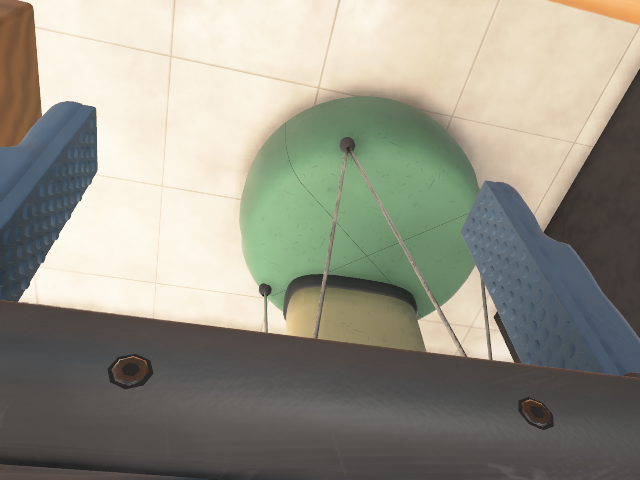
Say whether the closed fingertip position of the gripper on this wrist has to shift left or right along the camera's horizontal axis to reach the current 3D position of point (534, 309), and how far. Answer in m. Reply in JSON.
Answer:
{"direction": "right", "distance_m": 0.057}

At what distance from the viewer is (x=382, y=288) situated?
108.6cm

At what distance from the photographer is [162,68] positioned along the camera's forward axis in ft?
3.392

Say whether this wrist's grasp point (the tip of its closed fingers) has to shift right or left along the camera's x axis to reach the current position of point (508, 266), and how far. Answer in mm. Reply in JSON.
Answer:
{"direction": "right", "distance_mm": 56}

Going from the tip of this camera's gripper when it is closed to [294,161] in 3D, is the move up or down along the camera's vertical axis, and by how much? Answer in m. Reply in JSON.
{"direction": "up", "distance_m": 0.127}

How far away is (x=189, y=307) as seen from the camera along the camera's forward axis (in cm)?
141.4

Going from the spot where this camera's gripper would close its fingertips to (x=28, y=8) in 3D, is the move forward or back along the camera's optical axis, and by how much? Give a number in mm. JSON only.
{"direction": "forward", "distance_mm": 312}

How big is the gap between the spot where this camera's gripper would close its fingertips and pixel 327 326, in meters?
0.837

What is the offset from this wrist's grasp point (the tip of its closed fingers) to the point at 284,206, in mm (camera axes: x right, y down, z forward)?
(-61, -45, 831)

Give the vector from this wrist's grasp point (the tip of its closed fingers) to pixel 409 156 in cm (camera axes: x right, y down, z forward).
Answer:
(17.0, -13.3, 79.1)

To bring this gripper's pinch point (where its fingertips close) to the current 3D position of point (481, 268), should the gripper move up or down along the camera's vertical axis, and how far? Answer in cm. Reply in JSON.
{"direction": "down", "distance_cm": 2.7}

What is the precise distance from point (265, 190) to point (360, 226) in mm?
199

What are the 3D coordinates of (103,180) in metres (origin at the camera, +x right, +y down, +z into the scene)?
(-0.492, -0.135, 1.174)

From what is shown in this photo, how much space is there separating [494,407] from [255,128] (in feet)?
3.600

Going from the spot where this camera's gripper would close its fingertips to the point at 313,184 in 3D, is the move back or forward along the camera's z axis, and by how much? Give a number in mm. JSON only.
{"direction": "forward", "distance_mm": 807}

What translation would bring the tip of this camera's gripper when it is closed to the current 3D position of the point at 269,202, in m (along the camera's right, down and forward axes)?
(-0.090, -0.053, 0.834)

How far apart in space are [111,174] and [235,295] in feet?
1.471

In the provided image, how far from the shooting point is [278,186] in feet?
3.183

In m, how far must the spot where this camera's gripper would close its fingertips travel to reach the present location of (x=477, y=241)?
0.057

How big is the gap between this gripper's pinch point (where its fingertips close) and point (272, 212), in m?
0.842
